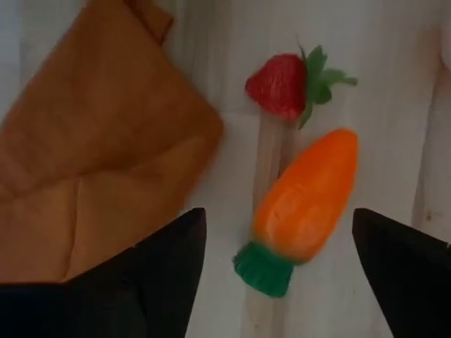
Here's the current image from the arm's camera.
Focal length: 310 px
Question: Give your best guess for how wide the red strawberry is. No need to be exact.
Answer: 27 millimetres

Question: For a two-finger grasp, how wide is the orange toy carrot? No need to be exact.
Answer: 35 millimetres

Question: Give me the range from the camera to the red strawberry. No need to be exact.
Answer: 144 millimetres

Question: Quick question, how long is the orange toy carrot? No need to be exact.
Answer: 89 millimetres

